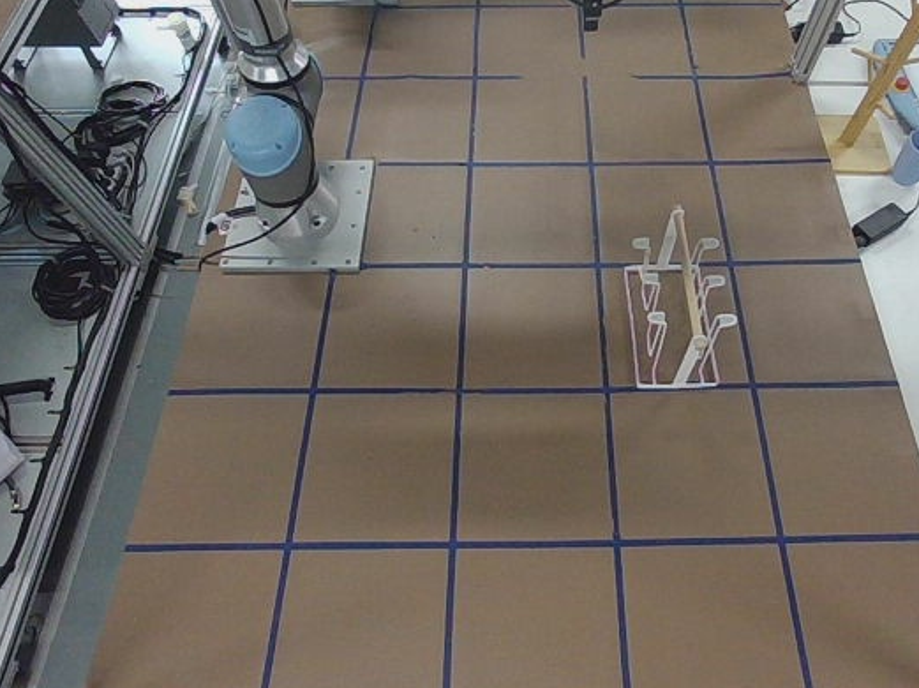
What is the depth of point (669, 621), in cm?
89.3
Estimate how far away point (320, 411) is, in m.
1.046
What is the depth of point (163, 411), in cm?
104.6
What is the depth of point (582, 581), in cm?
92.0
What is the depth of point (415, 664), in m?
0.872
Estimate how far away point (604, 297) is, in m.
1.147
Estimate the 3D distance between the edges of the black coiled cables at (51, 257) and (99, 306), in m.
0.240
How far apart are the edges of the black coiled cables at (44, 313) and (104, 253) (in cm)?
22.9
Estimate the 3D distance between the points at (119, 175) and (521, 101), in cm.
148.6
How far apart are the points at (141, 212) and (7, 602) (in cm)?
112.4
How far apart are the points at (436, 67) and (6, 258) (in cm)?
152.5
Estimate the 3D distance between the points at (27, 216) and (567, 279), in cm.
187.9
